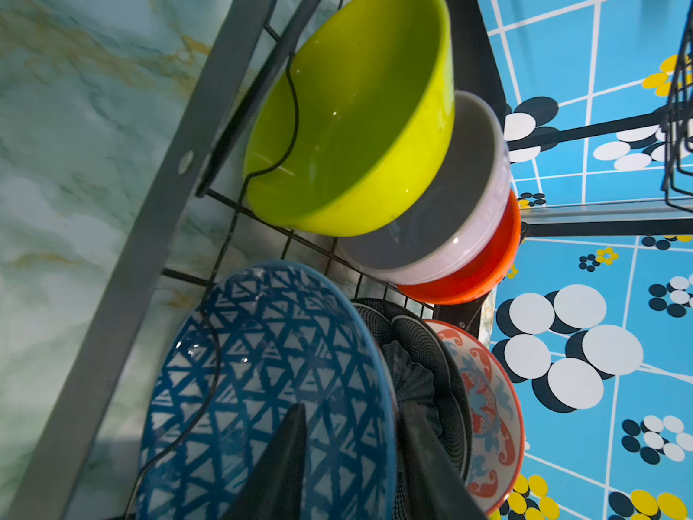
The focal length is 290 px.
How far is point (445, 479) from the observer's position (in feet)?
0.212

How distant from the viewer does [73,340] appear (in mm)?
121

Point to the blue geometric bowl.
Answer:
[262,360]

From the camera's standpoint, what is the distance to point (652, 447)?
0.425m

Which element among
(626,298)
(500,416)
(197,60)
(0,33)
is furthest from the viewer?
(626,298)

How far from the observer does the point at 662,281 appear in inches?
18.74

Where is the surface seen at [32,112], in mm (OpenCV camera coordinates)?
(-120, -52, 108)

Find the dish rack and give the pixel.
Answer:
(145, 252)

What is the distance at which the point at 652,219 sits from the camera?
49.4 cm

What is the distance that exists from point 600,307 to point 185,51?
66.7cm

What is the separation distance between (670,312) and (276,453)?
0.649 m

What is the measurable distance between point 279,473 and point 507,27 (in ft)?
1.420

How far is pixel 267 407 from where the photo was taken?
0.148 meters

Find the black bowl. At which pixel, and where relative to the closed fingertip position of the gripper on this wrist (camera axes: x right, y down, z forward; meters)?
(420, 350), offset (0.042, -0.001, 0.069)

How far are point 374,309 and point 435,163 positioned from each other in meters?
0.090

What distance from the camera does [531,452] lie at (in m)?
0.508

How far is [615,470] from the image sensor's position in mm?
440

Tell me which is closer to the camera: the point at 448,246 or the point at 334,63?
the point at 448,246

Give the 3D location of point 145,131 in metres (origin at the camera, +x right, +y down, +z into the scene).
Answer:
(-0.096, -0.057, 0.136)

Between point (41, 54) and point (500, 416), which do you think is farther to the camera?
point (500, 416)
